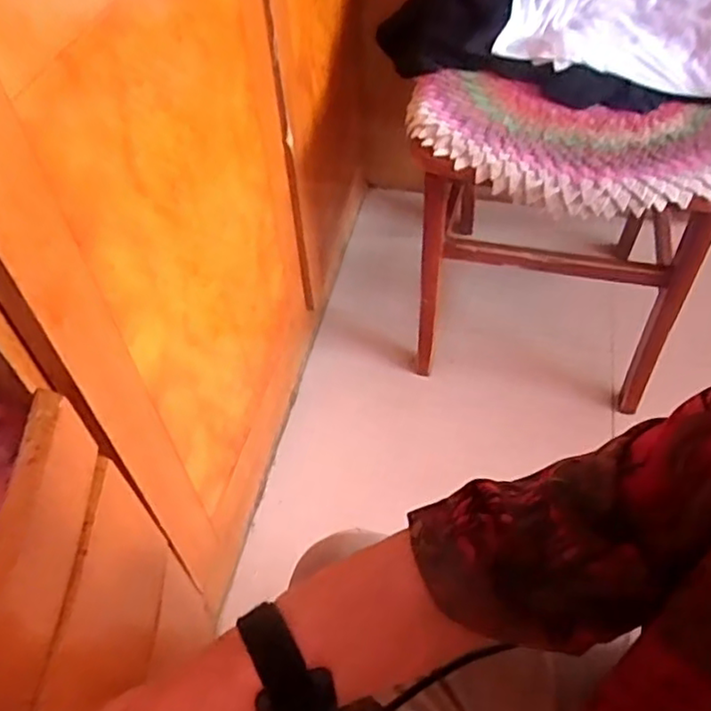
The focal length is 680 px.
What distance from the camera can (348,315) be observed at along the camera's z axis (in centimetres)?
109.9

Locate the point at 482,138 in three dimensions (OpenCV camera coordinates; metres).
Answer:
(0.139, -0.236, 0.744)

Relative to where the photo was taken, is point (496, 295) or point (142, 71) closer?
point (142, 71)

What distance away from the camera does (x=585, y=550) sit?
27.0 centimetres

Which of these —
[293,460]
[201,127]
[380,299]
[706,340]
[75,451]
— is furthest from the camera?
[706,340]

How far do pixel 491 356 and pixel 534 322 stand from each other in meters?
0.085

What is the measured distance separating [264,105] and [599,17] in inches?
16.13

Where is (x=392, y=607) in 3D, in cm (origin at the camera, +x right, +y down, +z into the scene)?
(1.8, 12.4, 32.6)

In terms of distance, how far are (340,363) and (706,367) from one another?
0.852 metres

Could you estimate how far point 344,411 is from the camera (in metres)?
1.040

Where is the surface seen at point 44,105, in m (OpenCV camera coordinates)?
(-0.185, -0.149, 0.421)

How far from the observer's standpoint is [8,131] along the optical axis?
15.52 inches

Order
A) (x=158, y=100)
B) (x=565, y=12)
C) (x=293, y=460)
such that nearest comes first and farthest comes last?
(x=158, y=100)
(x=565, y=12)
(x=293, y=460)

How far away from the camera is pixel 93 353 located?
0.505 metres

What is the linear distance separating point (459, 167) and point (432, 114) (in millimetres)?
77

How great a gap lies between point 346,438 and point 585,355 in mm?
392

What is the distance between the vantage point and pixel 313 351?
1.062 m

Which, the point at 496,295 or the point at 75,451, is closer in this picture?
the point at 75,451

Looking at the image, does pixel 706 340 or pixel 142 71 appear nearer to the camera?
pixel 142 71

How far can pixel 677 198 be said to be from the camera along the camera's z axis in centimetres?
69.7

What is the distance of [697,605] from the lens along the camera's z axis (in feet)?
0.747

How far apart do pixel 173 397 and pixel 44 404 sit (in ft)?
0.553

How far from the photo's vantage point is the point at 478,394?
1.042 metres
